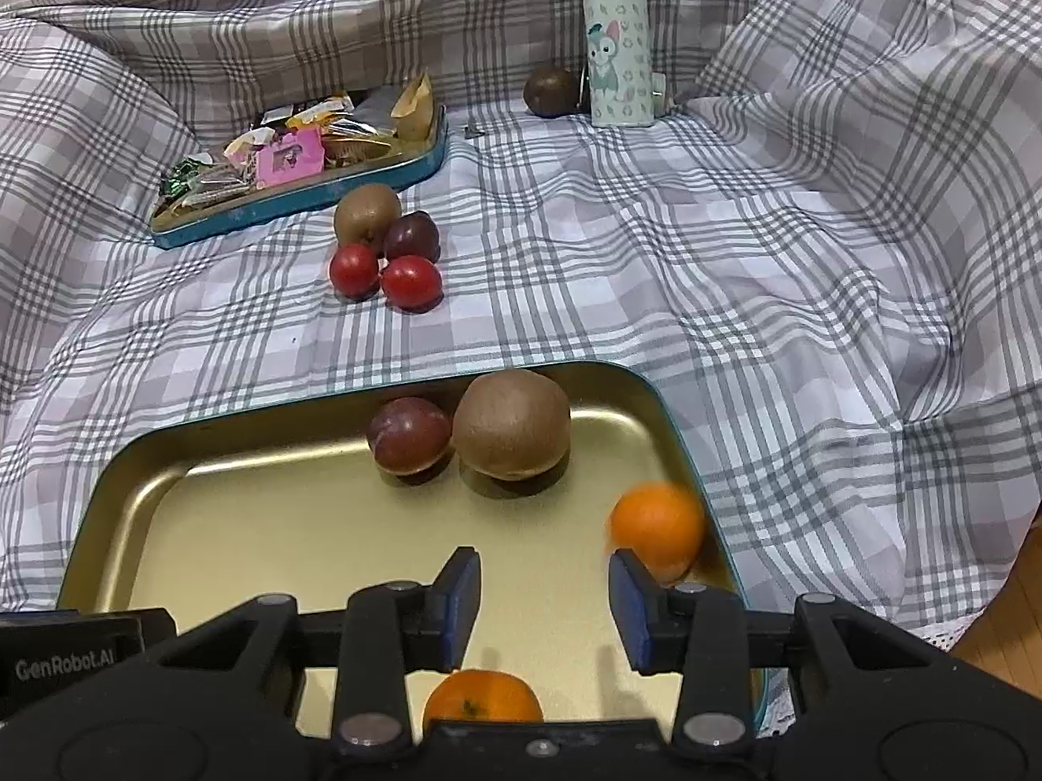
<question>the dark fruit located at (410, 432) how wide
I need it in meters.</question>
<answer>0.041 meters.</answer>
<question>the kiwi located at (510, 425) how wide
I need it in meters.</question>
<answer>0.054 meters.</answer>
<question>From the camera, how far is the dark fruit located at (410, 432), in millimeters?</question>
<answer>278 millimeters.</answer>
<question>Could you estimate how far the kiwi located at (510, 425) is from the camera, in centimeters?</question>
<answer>26.4 centimeters.</answer>
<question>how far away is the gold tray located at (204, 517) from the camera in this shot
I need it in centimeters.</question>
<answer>28.0 centimeters.</answer>
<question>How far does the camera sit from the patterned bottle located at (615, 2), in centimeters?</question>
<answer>45.7 centimeters.</answer>
